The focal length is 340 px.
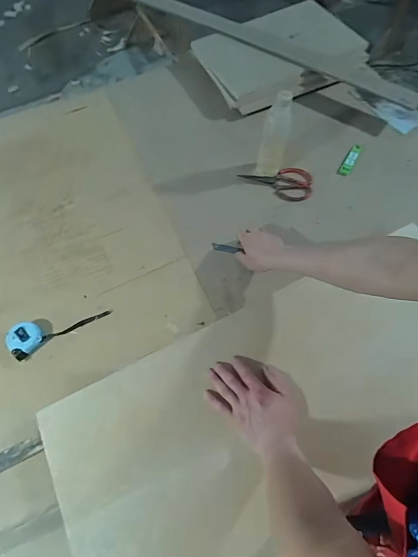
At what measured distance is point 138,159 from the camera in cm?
88.8

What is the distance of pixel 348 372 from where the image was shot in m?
0.744

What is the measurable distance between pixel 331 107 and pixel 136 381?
845 mm

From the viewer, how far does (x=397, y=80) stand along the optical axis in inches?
67.84

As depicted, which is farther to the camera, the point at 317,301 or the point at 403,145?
the point at 403,145

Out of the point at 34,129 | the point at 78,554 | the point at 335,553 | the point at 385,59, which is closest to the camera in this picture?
the point at 335,553

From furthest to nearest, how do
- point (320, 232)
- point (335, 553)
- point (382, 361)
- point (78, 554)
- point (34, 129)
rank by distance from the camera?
1. point (34, 129)
2. point (320, 232)
3. point (382, 361)
4. point (78, 554)
5. point (335, 553)

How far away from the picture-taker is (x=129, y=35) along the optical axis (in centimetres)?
165.8

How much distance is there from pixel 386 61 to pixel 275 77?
45.00 inches

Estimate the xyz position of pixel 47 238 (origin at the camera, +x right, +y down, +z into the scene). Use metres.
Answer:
(-0.383, -0.095, 0.814)

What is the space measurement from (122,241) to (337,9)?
1586mm

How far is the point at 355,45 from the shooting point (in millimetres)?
891

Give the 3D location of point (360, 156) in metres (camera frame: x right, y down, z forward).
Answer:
(0.390, -0.315, 0.884)

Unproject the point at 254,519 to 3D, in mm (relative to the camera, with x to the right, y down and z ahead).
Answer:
(74, 389, 551)

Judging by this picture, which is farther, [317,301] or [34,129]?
[34,129]

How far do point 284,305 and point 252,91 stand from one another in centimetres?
58.5

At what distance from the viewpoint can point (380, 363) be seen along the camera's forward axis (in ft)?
2.391

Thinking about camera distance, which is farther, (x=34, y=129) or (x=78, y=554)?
(x=34, y=129)

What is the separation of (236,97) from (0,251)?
2.376 feet

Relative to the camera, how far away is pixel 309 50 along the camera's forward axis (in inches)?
34.56

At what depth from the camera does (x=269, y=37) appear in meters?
0.859

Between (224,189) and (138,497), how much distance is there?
2.224 ft

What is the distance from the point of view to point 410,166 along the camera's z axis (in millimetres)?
867
